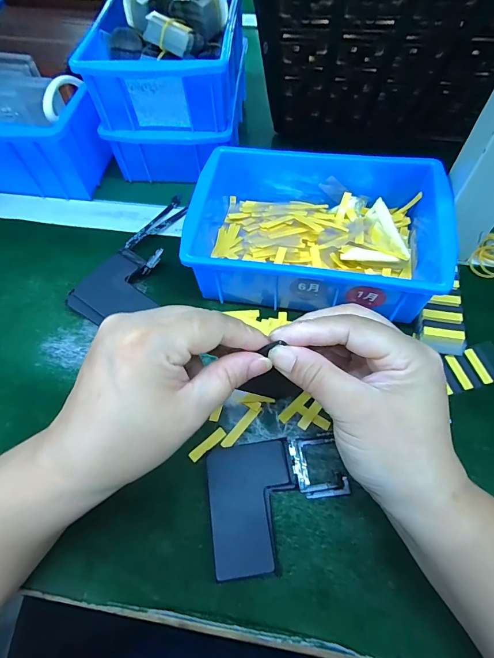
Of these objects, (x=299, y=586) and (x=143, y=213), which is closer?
(x=299, y=586)

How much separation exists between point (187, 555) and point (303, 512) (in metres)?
0.08

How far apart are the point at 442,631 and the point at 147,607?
0.17 meters

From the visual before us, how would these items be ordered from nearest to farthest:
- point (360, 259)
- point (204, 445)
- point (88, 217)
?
point (204, 445)
point (360, 259)
point (88, 217)

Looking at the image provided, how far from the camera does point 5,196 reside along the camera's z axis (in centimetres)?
40.3

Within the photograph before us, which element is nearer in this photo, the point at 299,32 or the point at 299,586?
the point at 299,586

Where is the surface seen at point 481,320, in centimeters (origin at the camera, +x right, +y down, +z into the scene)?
(19.6, -0.7, 30.4)

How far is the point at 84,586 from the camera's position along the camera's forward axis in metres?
0.22

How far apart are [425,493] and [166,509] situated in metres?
0.16

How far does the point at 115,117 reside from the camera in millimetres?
342

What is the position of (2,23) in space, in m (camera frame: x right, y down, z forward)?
(-0.309, -0.386, 0.458)

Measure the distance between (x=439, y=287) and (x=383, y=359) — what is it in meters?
0.10

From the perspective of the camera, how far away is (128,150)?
372mm

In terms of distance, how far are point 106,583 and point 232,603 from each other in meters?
0.08

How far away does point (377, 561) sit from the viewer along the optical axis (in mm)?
224

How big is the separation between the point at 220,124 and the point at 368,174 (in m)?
0.14

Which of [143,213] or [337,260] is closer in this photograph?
[337,260]

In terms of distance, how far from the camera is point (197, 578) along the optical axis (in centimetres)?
22.3

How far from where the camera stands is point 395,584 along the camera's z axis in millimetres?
219

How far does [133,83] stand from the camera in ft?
1.04

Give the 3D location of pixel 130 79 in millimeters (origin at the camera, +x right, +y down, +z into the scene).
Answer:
(-101, -215, 313)

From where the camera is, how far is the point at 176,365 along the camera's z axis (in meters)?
0.17

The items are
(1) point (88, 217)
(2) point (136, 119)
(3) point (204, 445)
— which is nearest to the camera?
(3) point (204, 445)
